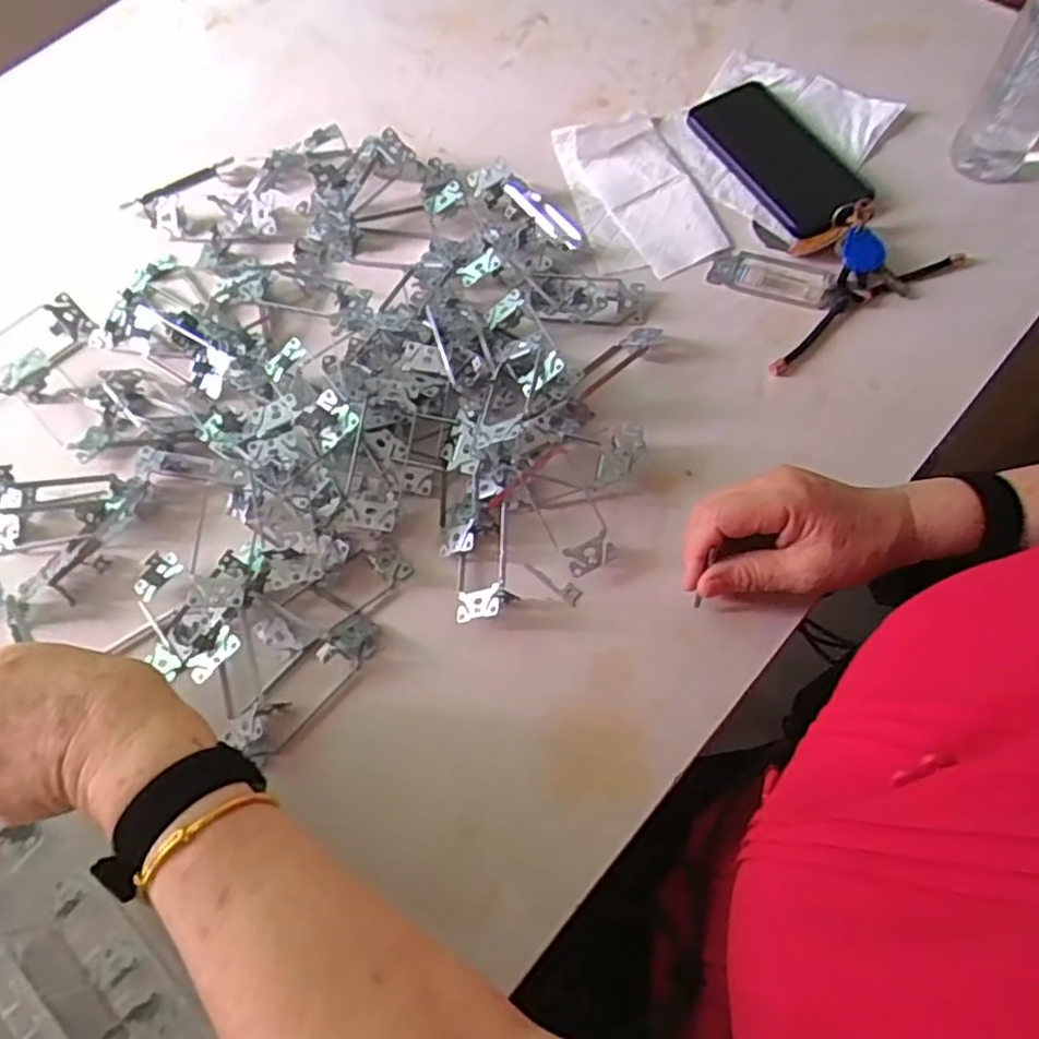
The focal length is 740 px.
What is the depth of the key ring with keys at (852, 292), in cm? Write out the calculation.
Endpoints: (773, 376), (965, 255)
Actual size ≈ 17.7 cm
Size in pixels = √((965 − 773)² + (376 − 255)²) = 227 px
Depth = focal length × actual size / size in pixels = 740 × 17.7 / 227 = 57.7 cm
